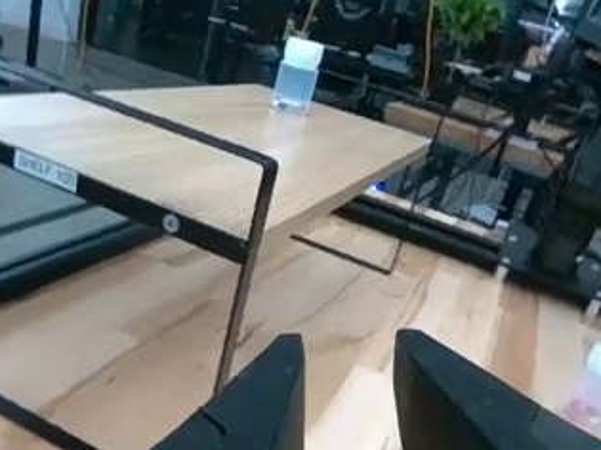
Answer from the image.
how far away is pixel 285,6 from the camera in this shot
(Unit: m)
Answer:
approximately 3.587 m
Would you say pixel 458,382 is behind pixel 124,201, depth-wise, from the camera's view?
Answer:
nope
In three-dimensional space, how far apart are pixel 458,382 and pixel 540,370? (Unit: m)
Answer:
approximately 0.503 m
How far does pixel 540,370 lie from the point of view of this shot? (Unit: m)
Answer:
approximately 0.537 m
Distance from pixel 124,201 to pixel 285,6? (Unit: m)
Answer:
approximately 3.543 m
what's the real distance pixel 144,170 to pixel 92,126
(Unit: m)
Answer:
approximately 0.067 m
